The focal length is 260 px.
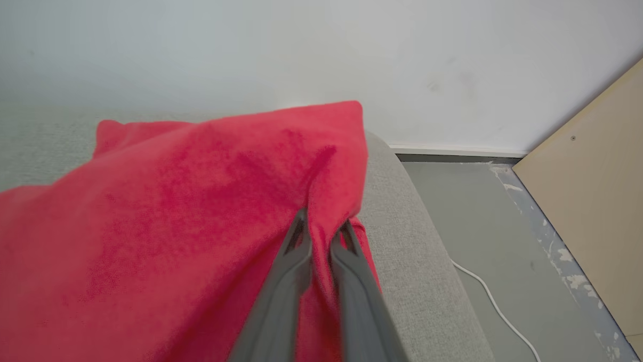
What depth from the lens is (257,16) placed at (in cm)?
40.4

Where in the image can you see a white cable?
(495, 306)

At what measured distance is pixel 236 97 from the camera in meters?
0.517

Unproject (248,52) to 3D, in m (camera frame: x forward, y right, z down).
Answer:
(0.449, -0.126, -0.223)

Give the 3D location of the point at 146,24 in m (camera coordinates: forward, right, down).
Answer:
(0.382, -0.263, -0.235)

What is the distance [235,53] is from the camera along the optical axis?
44.7 centimetres

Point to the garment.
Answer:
(170, 215)

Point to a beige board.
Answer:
[607, 199]

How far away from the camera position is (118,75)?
43.3 cm

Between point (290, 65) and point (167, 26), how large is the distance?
0.662ft

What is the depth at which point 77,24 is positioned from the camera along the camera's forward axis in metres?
0.359

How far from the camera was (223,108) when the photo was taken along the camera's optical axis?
0.530 m

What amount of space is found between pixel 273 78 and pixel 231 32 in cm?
10.5

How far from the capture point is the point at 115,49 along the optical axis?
400 millimetres

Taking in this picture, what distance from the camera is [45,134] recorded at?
0.233 m

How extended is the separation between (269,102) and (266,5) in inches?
7.22

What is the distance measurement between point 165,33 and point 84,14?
105 millimetres
